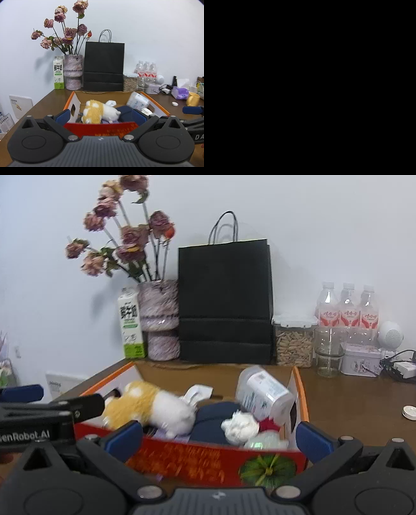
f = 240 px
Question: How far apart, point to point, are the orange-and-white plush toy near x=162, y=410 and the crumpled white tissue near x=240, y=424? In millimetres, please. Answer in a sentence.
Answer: The orange-and-white plush toy near x=162, y=410 and the crumpled white tissue near x=240, y=424 are 128 millimetres apart.

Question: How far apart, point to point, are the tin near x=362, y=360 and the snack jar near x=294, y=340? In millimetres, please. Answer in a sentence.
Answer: The tin near x=362, y=360 and the snack jar near x=294, y=340 are 186 millimetres apart.

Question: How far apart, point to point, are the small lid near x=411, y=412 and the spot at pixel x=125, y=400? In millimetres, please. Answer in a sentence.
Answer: The small lid near x=411, y=412 and the spot at pixel x=125, y=400 are 494 millimetres apart.

